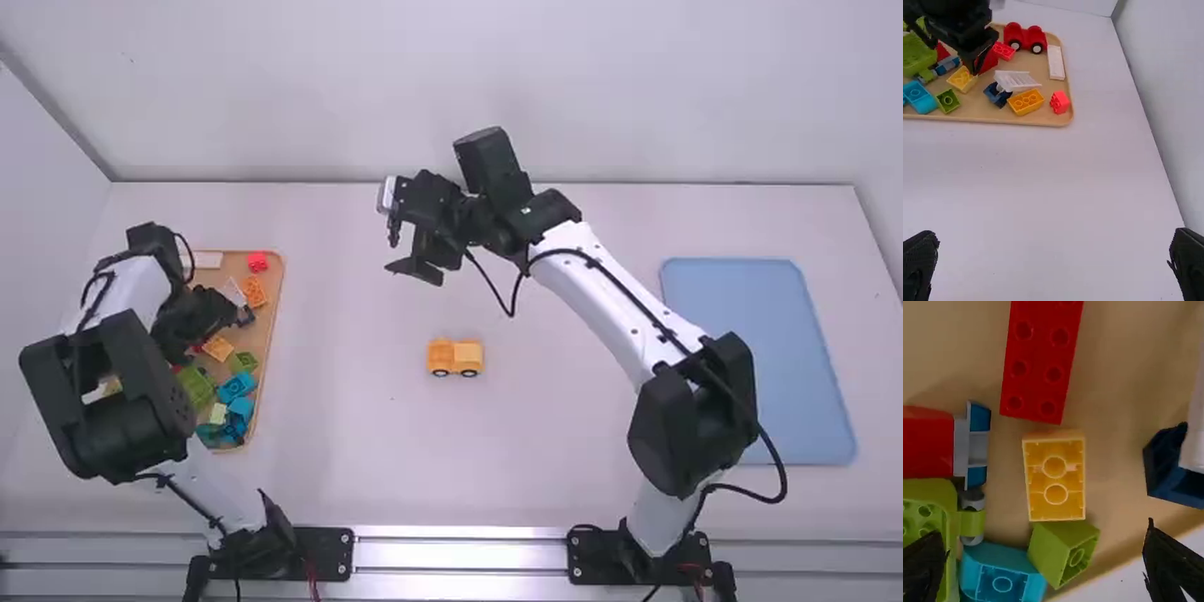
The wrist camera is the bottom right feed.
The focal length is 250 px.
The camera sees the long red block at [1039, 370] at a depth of 115 mm.
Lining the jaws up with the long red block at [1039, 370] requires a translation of 2 mm to the left and 57 mm up.
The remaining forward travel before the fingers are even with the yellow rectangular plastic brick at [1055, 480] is 43 mm.
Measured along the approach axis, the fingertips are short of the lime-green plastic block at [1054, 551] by 33 mm.
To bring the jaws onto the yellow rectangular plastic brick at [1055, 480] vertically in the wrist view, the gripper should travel 2 mm up.
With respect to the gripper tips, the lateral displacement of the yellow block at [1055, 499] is 6 mm to the right.
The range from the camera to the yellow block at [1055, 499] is 136 mm.
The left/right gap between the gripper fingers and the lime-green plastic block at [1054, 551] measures 6 mm to the right.
